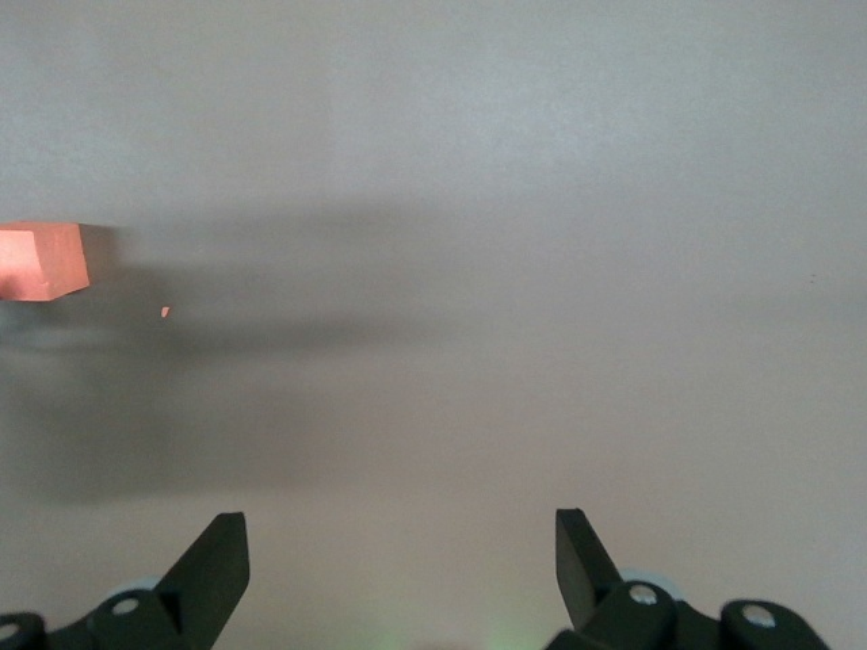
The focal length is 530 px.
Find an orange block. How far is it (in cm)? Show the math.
Pixel: (44, 267)
Opposite edges: (44, 222), (44, 299)
Size in pixels = 299 − 222 = 77 px
True size ≈ 7.0 cm
Distance from the camera = focal length × true size ÷ size in pixels = 530 × 7.0 ÷ 77 = 48.2 cm
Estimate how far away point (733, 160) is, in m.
0.487
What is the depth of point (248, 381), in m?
0.556
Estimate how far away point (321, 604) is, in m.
0.647
